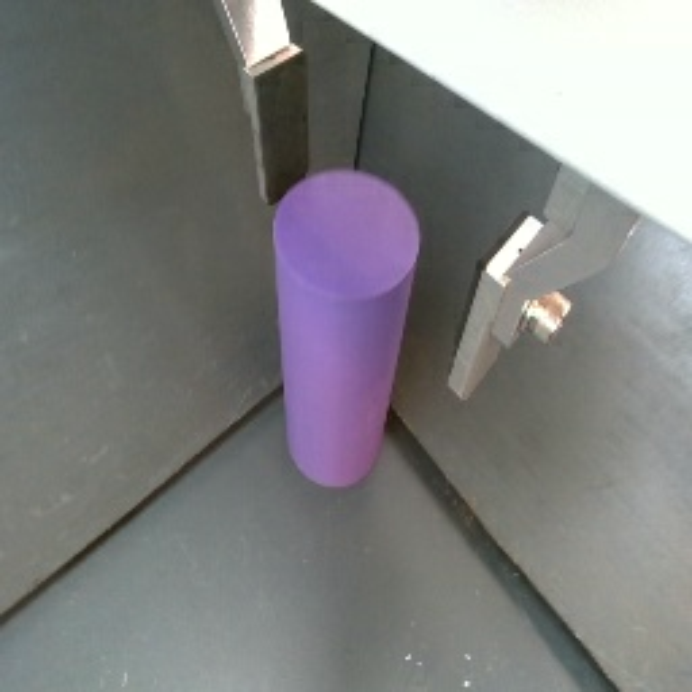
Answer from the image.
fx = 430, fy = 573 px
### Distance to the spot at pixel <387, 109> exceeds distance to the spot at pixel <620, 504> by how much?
About 6.6 cm further away.

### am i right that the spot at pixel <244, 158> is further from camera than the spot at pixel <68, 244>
Yes

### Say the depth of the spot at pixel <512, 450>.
Looks like 18.7 cm.

